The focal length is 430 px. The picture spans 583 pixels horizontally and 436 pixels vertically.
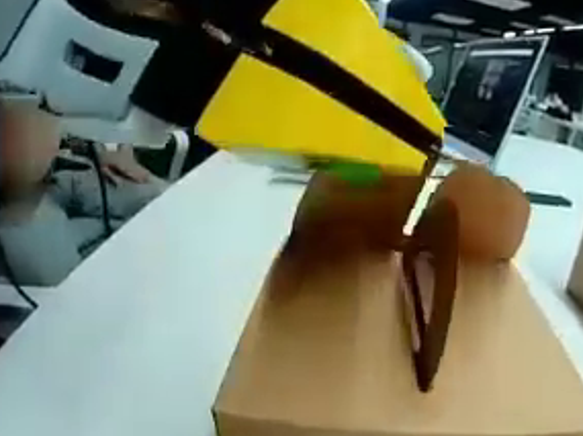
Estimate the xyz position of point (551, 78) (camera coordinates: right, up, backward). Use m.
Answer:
(3.516, 2.089, -5.086)

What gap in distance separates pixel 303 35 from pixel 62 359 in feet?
0.724

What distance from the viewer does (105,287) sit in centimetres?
29.4

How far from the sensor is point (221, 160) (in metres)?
0.659

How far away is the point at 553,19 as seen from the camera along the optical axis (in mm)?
4541

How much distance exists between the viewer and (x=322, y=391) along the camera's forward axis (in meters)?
0.090

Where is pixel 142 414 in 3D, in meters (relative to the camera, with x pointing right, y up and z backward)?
(-0.077, -0.090, -0.185)

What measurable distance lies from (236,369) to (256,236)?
0.964 ft

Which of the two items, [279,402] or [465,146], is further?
[465,146]

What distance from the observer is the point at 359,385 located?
0.092m

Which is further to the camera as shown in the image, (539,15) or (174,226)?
(539,15)

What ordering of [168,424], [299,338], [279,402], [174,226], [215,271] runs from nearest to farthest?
[279,402], [299,338], [168,424], [215,271], [174,226]

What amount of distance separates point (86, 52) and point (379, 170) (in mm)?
84

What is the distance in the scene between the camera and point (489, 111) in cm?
68.7

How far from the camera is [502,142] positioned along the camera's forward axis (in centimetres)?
61.9

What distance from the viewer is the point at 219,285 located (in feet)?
1.000

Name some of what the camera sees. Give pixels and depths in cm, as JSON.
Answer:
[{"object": "brown paper boxes", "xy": [414, 432], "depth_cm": 7.8}, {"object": "white table", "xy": [88, 381], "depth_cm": 20.3}]
